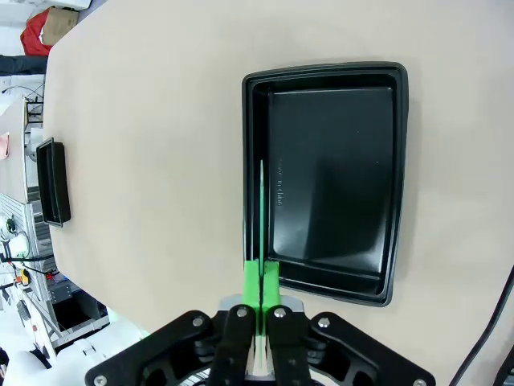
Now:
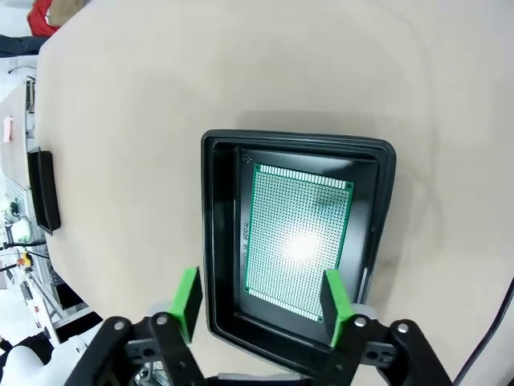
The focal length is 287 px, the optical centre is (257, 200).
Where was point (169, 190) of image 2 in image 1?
[199, 148]
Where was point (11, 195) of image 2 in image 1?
[7, 213]
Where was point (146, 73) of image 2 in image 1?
[176, 48]
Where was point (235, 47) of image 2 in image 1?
[263, 17]
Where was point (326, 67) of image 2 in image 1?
[341, 25]
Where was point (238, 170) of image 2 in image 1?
[272, 114]
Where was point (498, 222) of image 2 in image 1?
[494, 128]
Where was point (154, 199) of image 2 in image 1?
[183, 159]
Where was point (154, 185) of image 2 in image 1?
[183, 146]
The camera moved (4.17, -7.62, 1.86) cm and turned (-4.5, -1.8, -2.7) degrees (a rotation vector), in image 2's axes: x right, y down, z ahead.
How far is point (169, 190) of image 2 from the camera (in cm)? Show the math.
Same point in image 1: (199, 148)
Lens distortion: small
Without the rotation = (199, 148) rotated by (4.5, 1.8, 2.7) degrees = (210, 122)
Parallax in y = 122 - 190 = -68 px
Pixels from centre = 122 - 200 = -78 px
Depth = (focal length * move down - pixels from centre * move ahead) / parallax = (287 * (-7.62) - (-78) * 1.86) / (-68) = (-2186.94 - (-145.08)) / (-68) = -2041.86 / (-68) = 30.0 cm
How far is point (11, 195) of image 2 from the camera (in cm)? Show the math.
Same point in image 1: (7, 213)
Lens distortion: too large to triangulate
Depth by eye ≈ 151.9 cm
